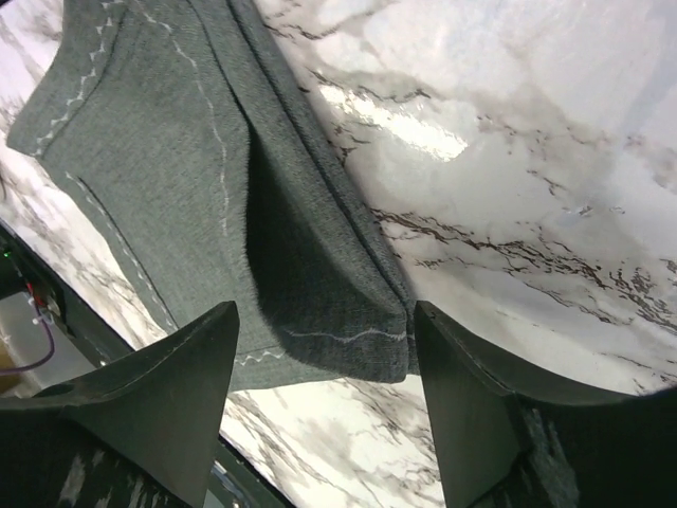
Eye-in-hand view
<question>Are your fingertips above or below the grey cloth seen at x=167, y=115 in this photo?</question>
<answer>below</answer>
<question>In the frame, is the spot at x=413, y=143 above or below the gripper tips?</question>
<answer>above</answer>
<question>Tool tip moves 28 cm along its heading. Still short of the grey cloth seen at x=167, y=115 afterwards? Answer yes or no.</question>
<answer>no</answer>
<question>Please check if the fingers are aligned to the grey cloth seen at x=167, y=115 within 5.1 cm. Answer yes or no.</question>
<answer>no</answer>
